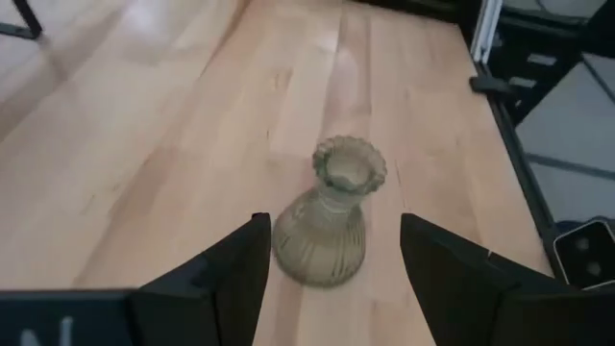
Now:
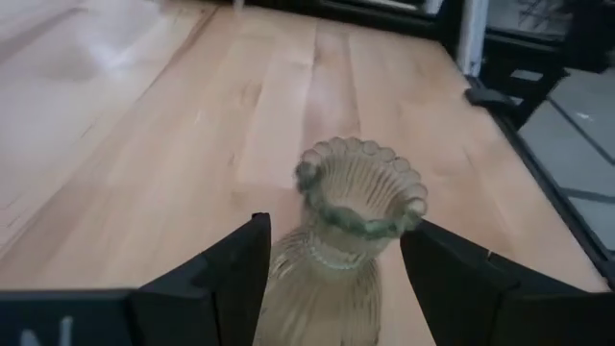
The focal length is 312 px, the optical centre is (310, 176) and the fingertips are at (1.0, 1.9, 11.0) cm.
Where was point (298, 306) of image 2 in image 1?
[308, 236]
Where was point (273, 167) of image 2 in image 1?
[299, 142]
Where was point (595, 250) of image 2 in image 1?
[544, 221]
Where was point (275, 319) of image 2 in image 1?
[294, 245]
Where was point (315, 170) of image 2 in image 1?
[324, 155]
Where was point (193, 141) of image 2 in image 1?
[239, 118]
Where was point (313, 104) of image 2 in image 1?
[334, 88]
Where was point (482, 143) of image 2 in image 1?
[474, 128]
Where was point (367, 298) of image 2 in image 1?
[356, 230]
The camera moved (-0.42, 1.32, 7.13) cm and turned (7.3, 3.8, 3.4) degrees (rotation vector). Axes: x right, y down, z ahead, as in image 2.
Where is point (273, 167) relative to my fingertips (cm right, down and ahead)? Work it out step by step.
Match in image 1: (299, 142)
Lens distortion: small
Corrected for the turn = (299, 142) rotated by (-7.3, -3.8, -3.4) degrees = (277, 183)
Disparity in y = 183 - 167 = 16 px
Pixels from centre = 183 - 176 = 7 px
Depth = (focal length × move down - pixels from centre × move ahead) / disparity = (312 × 1.32 - 7 × 7.13) / 16 = (411.84 - 49.91) / 16 = 361.93 / 16 = 22.6 cm
Right of the camera = (x - centre x) × depth / focal length = (273 - 310) × 22.6 / 312 = -2.7 cm
Down from the camera = (y - centre y) × depth / focal length = (167 - 176) × 22.6 / 312 = -0.7 cm
From the fingertips = (right, down, depth) - fingertips = (-2.7, -0.7, 22.6) - (1.0, 1.9, 11.0) = (-3.7, -2.6, 11.6) cm
Would the fingertips close on that exact spot? no
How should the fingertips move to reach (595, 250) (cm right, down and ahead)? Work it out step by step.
Match in image 1: (544, 221)
Lens distortion: small
Corrected for the turn = (544, 221) rotated by (-7.3, -3.8, -3.4) degrees = (521, 246)
Disparity in x = 521 - 595 = -74 px
Pixels from centre = 521 - 310 = 211 px
Depth = (focal length × move right - pixels from centre × move ahead) / disparity = (312 × (-0.42) - 211 × 7.13) / (-74) = (-131.04 - 1504.43) / (-74) = -1635.47 / (-74) = 22.1 cm
Right of the camera ≈ 20.5 cm
Down from the camera ≈ 5.3 cm
From the fingertips = (right, down, depth) - fingertips = (20.5, 5.3, 22.1) - (1.0, 1.9, 11.0) = (19.5, 3.4, 11.1) cm
Would the fingertips close on that exact spot? no
